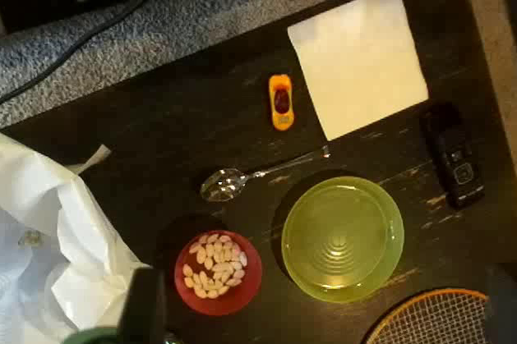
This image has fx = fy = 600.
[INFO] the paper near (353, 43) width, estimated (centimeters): 16
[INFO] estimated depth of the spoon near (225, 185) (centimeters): 83
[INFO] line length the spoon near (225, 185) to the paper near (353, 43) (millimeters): 264
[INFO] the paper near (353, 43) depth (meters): 0.83
